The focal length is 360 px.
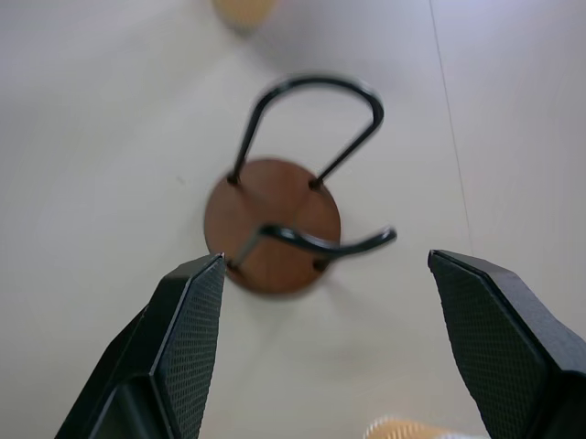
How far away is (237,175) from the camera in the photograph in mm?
260

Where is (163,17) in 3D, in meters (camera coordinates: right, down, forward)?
(-0.103, -0.167, 0.297)

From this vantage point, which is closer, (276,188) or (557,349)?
(557,349)

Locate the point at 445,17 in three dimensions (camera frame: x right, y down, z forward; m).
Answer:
(0.174, -0.225, 0.398)

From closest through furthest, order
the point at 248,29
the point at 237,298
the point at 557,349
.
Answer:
the point at 557,349 < the point at 237,298 < the point at 248,29

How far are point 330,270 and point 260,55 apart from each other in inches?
7.61

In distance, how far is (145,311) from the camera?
7.1 centimetres

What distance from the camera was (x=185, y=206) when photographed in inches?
10.12

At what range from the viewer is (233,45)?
0.308 meters

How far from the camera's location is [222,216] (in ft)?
0.849

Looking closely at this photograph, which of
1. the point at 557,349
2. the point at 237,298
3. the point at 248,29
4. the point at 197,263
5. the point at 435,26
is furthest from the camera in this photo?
the point at 435,26

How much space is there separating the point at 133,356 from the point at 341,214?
9.47 inches

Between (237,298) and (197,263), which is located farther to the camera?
(237,298)

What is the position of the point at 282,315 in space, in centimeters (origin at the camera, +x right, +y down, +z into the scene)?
(-0.4, 6.8, 25.7)

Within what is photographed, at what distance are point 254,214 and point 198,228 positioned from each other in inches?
1.61

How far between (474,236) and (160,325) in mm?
327

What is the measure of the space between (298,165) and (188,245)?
10.6cm

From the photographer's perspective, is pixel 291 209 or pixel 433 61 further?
pixel 433 61

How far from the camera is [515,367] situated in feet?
0.217

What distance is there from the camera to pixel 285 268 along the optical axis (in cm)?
26.2

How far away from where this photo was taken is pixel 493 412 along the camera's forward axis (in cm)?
7.3

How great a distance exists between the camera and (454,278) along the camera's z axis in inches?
3.62
